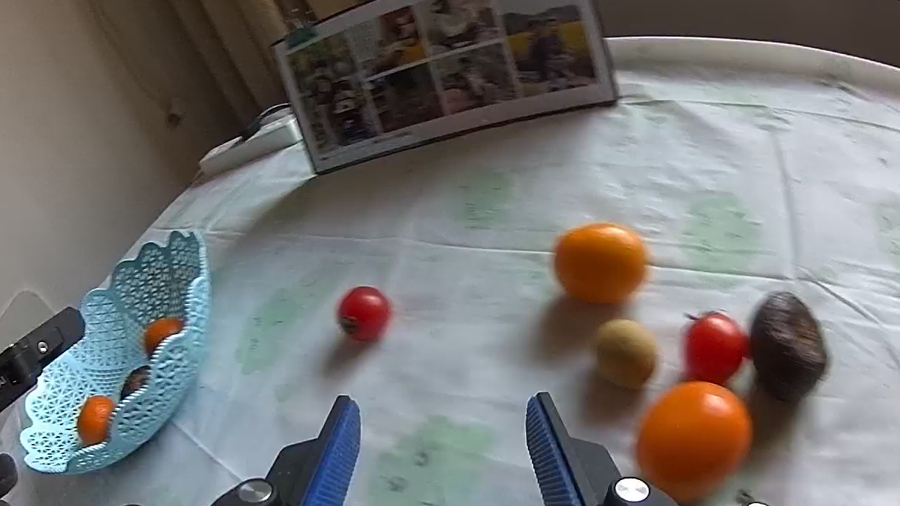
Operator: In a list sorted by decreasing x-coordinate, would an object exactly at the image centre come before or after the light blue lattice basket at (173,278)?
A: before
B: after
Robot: A
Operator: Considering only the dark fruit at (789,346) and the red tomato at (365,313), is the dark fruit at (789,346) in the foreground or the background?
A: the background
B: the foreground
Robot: B
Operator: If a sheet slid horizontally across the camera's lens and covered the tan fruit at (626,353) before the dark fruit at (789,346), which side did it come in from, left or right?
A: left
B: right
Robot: A
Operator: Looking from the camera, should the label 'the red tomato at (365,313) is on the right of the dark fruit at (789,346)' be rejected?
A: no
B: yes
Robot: B
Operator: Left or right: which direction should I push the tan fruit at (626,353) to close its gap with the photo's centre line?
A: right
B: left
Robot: B
